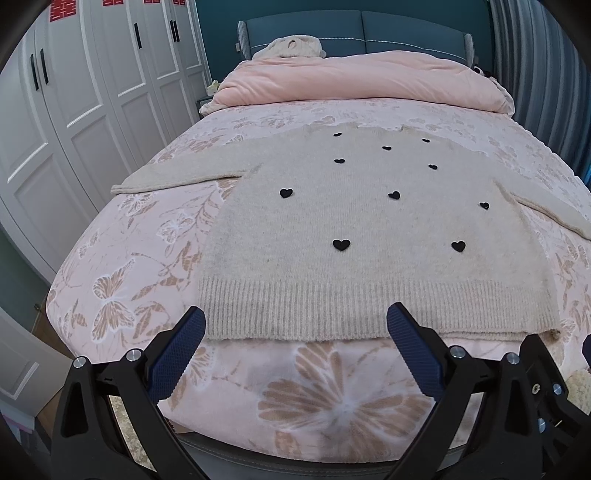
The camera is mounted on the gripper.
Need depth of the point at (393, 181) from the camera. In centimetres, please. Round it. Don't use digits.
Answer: thirty-four centimetres
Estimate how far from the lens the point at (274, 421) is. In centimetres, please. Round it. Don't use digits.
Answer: fifteen centimetres
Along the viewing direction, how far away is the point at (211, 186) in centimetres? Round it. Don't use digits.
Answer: forty-one centimetres
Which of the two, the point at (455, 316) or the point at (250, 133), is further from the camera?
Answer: the point at (250, 133)
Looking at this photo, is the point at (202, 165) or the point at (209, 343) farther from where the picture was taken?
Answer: the point at (202, 165)
